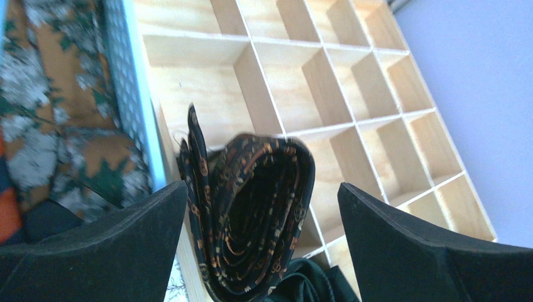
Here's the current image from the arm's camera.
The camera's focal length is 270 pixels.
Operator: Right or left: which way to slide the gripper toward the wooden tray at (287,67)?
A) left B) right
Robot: B)
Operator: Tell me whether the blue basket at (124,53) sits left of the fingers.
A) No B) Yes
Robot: B)
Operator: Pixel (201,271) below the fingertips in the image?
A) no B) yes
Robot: B)
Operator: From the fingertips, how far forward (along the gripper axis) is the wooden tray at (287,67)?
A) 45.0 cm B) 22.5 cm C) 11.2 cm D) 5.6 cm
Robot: B)
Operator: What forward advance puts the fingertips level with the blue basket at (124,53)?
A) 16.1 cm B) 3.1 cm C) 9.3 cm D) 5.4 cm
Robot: C)
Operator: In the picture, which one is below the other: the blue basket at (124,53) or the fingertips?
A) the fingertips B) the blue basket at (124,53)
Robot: A)
